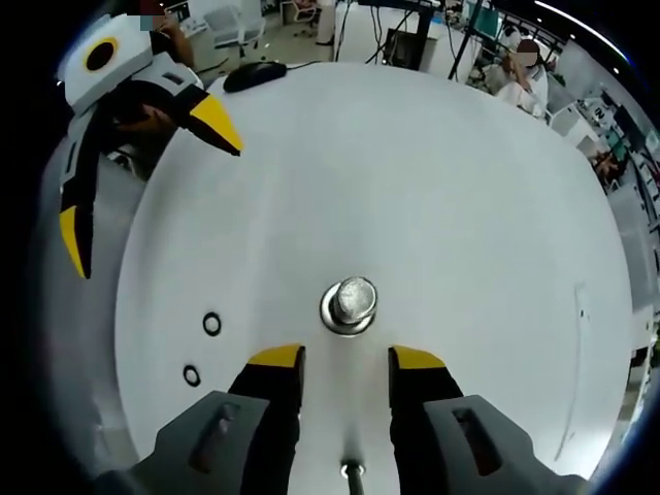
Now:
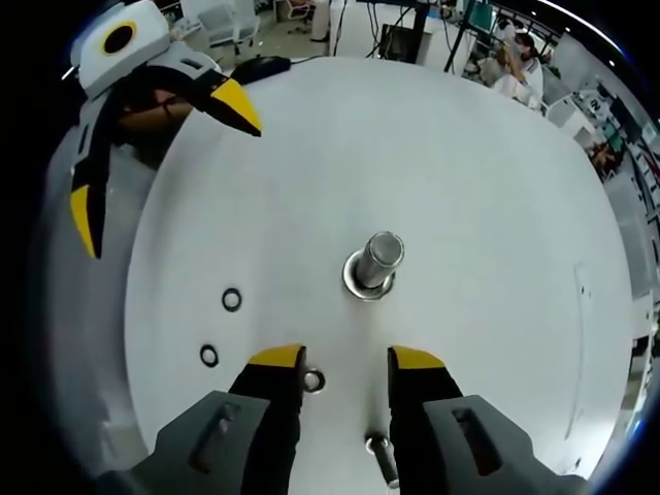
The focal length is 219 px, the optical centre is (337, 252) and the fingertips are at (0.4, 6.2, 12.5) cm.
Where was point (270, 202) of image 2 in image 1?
[255, 223]
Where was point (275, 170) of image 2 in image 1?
[262, 188]
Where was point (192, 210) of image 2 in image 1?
[178, 228]
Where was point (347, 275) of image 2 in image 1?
[325, 310]
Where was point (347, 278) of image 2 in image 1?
[325, 313]
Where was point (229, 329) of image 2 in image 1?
[210, 352]
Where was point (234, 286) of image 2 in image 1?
[214, 310]
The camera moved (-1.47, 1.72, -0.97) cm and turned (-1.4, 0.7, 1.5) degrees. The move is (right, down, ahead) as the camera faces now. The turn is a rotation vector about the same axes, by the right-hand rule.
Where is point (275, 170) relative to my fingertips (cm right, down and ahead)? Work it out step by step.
Same point in image 1: (262, 188)
Lens distortion: too large to triangulate
Depth ~ 19.4 cm
Right of the camera ~ -5.9 cm
Down from the camera ~ -7.9 cm
From the fingertips = (right, down, depth) - fingertips = (-5.9, -7.9, 19.4) - (0.4, 6.2, 12.5) = (-6.3, -14.1, 6.9) cm
Is that point where the fingertips would close? no
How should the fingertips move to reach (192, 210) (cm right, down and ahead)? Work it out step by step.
Same point in image 1: (178, 228)
Lens distortion: too large to triangulate
Depth ~ 17.9 cm
Right of the camera ~ -14.4 cm
Down from the camera ~ -4.1 cm
From the fingertips = (right, down, depth) - fingertips = (-14.4, -4.1, 17.9) - (0.4, 6.2, 12.5) = (-14.8, -10.3, 5.4) cm
Is that point where the fingertips would close? no
